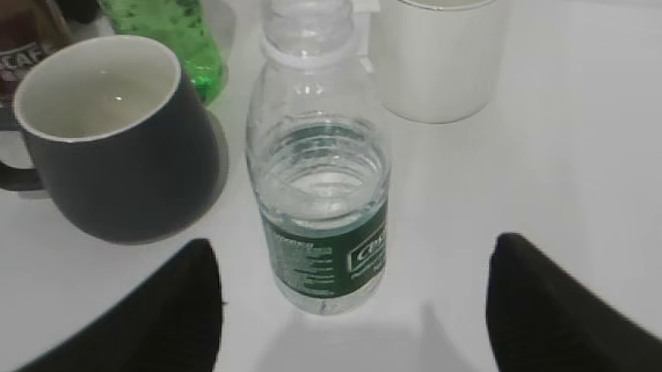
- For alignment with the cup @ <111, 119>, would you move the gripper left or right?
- Left.
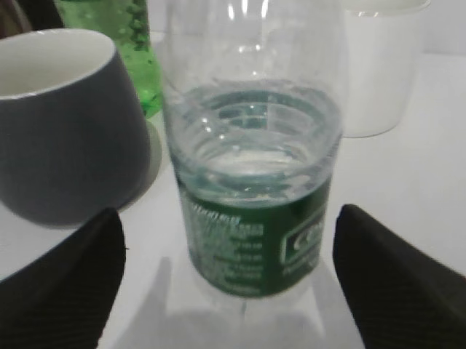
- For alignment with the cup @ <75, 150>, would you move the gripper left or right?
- Left.
